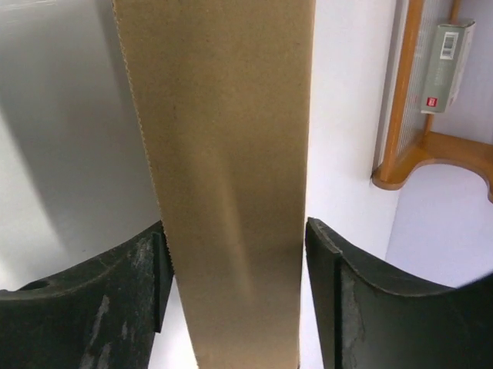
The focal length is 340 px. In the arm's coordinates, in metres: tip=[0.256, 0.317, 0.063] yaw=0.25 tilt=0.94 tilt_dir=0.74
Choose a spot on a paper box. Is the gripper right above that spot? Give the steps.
Paper box: pixel (223, 115)
Going straight down, the gripper lands at: (166, 187)
Error right in the picture ≈ -0.023 m (as if seen from straight overhead; perspective puts the point's pixel right of the landing spot)
Error up in the picture ≈ 0.057 m
Picture right, in the arm's axes = (cos(yaw), sin(yaw)) = (cos(0.25), sin(0.25)) = (0.969, 0.247)
Picture up, in the arm's axes = (-sin(yaw), cos(yaw)) = (-0.247, 0.969)
Move = error right × picture right + error up × picture up = -0.023 × (0.969, 0.247) + 0.057 × (-0.247, 0.969) = (-0.036, 0.050) m
Goal = tip + move = (0.256, 0.317) + (-0.036, 0.050) = (0.220, 0.367) m
Distance to move = √((-0.036)² + 0.050²) = 0.062 m
Lined up (within 0.02 m)? 0.062 ≥ 0.02, so no
